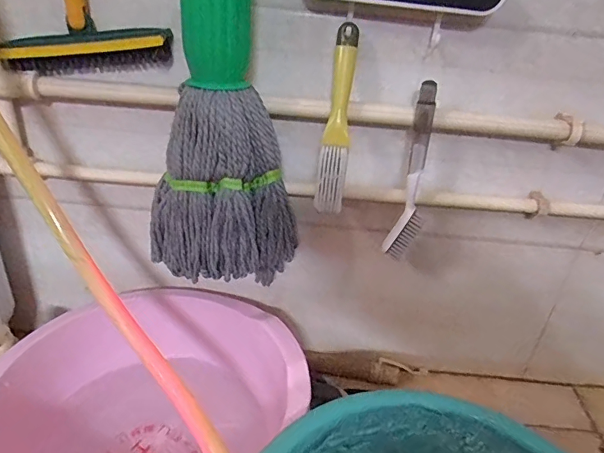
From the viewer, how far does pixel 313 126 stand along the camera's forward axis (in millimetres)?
616

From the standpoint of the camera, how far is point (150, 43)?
0.532m

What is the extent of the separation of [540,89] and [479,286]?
334 millimetres

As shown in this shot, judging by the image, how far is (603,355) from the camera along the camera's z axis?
827 millimetres

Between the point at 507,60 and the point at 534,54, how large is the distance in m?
0.032

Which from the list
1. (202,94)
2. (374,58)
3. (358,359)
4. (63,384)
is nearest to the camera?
(202,94)

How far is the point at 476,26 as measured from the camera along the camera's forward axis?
0.544 metres

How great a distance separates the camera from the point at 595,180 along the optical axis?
65.4 cm

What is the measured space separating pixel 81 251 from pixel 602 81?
26.76 inches

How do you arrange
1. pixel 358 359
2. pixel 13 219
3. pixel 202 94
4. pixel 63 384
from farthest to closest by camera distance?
pixel 358 359 > pixel 13 219 > pixel 63 384 > pixel 202 94

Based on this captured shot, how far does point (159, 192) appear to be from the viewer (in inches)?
22.81

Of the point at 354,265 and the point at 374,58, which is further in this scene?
the point at 354,265

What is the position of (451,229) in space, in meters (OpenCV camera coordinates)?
(0.228, 0.005, 0.690)

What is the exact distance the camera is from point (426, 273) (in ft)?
2.424

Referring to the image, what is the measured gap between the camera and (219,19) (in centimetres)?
47.1

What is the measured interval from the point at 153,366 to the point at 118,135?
13.48 inches

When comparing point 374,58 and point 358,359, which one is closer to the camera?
point 374,58

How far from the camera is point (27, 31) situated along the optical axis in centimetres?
56.2

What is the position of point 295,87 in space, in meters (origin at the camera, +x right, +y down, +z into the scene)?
(-0.008, -0.183, 0.590)

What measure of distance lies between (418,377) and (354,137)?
0.454 m

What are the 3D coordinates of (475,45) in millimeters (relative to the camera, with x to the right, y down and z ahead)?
(217, -226, 561)

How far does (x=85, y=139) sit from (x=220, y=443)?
1.510 feet

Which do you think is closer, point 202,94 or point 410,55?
point 202,94
